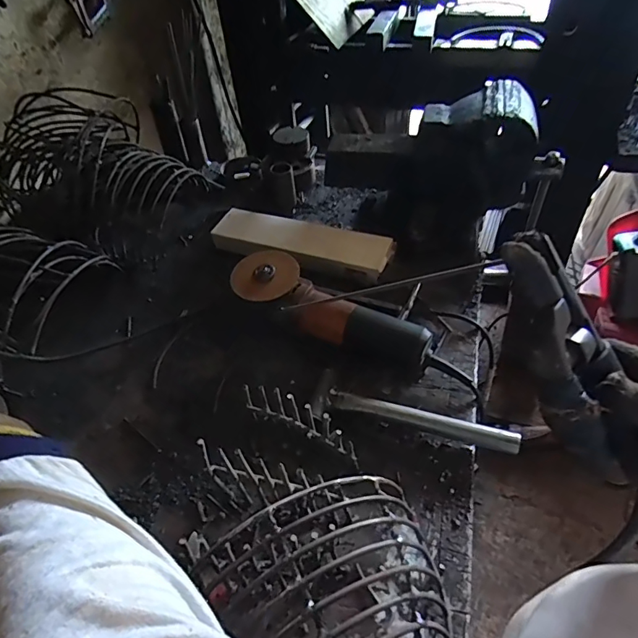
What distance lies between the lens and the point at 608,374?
328mm

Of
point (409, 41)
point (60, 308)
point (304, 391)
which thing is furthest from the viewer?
point (409, 41)

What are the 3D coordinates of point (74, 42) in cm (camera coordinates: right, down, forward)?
(-55.4, -62.5, 104.3)

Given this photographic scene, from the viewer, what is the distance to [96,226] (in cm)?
76.0

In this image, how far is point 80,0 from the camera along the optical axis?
97.3 cm

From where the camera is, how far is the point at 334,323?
62.1 centimetres

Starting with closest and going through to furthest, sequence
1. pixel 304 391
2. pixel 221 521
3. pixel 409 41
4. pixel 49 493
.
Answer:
pixel 49 493 < pixel 221 521 < pixel 304 391 < pixel 409 41

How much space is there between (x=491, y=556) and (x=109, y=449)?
112.0 cm

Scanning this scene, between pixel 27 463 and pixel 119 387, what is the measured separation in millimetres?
317

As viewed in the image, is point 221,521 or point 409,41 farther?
point 409,41

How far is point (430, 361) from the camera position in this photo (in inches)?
23.62

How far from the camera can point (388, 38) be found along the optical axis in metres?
1.210

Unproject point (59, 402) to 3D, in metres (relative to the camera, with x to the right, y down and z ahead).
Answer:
(-0.346, 0.112, 0.615)

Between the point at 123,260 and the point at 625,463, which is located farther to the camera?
the point at 123,260

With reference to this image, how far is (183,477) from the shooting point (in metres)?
0.536

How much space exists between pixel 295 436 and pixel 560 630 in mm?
317

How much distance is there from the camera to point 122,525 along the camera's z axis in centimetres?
30.2

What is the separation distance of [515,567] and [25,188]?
4.687ft

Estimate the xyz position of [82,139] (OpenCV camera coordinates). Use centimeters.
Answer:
(-37.9, -28.8, 73.8)

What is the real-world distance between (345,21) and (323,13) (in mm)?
125

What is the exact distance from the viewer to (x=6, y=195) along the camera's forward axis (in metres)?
0.783

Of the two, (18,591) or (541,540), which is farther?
(541,540)

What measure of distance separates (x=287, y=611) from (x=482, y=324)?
0.444 m
